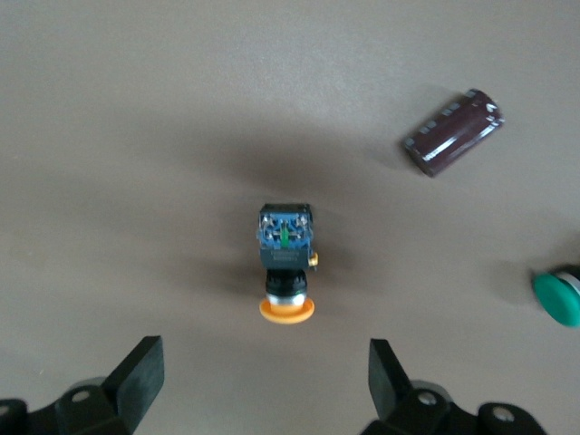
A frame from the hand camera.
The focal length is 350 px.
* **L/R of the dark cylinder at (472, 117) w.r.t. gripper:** right
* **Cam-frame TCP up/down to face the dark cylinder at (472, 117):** up
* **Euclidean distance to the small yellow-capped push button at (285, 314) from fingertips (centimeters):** 7.9
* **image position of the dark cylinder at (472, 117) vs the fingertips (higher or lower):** higher
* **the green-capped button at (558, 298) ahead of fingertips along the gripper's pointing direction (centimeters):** 7.2
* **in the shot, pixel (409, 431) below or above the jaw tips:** below
